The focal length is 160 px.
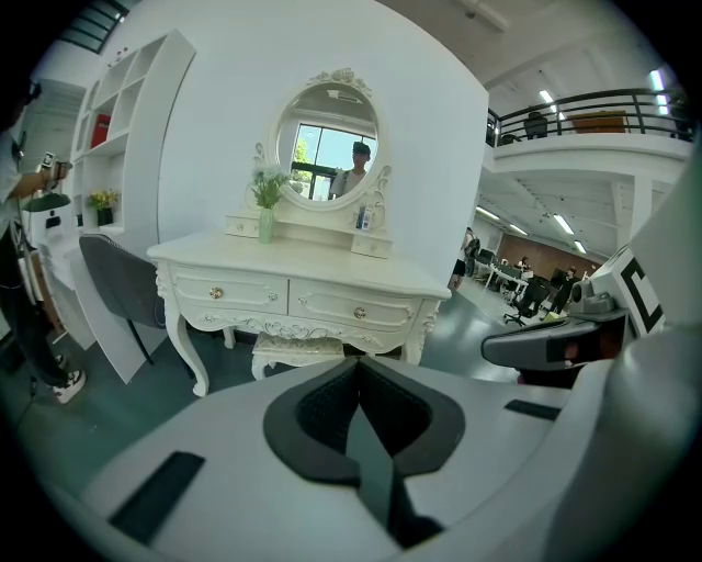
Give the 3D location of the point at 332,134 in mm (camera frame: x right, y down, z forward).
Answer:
(-87, -651, 604)

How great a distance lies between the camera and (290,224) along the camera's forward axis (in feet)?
2.130

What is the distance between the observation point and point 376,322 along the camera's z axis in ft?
1.519

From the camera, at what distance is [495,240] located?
453.9cm

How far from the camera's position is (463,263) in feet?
10.760

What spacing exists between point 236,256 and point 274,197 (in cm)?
25.5

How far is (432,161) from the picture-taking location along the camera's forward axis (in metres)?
0.690

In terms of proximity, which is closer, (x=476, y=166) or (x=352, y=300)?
(x=352, y=300)

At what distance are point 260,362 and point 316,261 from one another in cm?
45.2

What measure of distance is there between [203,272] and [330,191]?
0.596 metres

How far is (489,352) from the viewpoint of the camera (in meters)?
0.120

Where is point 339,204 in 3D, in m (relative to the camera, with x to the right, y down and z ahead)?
(-0.056, -0.327, 0.691)

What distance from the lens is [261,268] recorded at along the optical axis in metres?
0.377

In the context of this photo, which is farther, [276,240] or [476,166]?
[476,166]

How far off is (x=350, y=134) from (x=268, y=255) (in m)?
0.651

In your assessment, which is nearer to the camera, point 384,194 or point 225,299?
point 225,299

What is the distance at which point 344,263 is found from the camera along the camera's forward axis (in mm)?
520

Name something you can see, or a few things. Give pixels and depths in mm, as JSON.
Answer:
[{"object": "small cream stool", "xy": [298, 349], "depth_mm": 572}]
